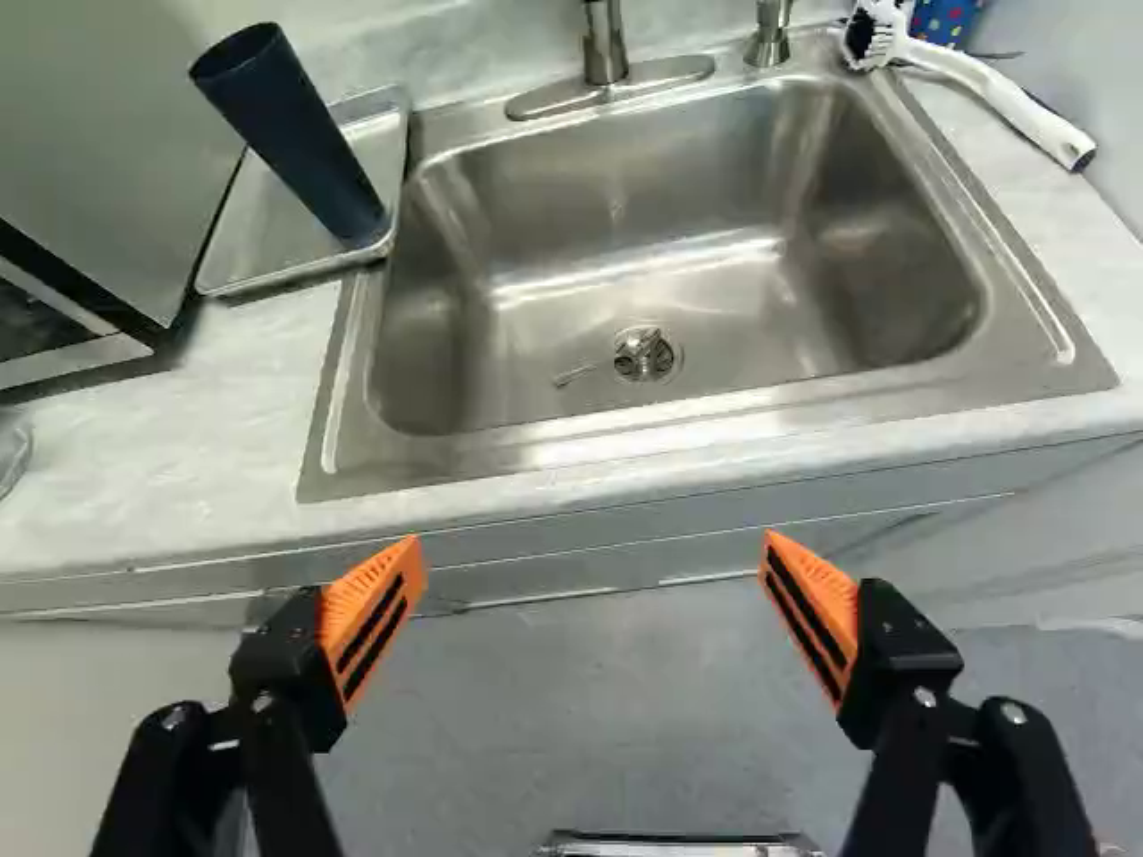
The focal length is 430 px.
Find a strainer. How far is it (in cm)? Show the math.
Location: (645, 354)
Edges: (615, 353), (674, 353)
Apparent size = 674 − 615 = 59 px
True size ≈ 8.5 cm
Depth = focal length × true size / apparent size = 430 × 8.5 / 59 = 61.9 cm
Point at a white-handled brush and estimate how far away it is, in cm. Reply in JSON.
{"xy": [1008, 111], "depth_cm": 39.4}
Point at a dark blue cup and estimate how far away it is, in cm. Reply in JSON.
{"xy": [299, 145], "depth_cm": 39.3}
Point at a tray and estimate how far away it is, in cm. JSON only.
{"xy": [270, 232], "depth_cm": 51.5}
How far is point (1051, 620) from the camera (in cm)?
48.4
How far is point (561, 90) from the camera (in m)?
0.526
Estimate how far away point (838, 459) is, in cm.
30.8
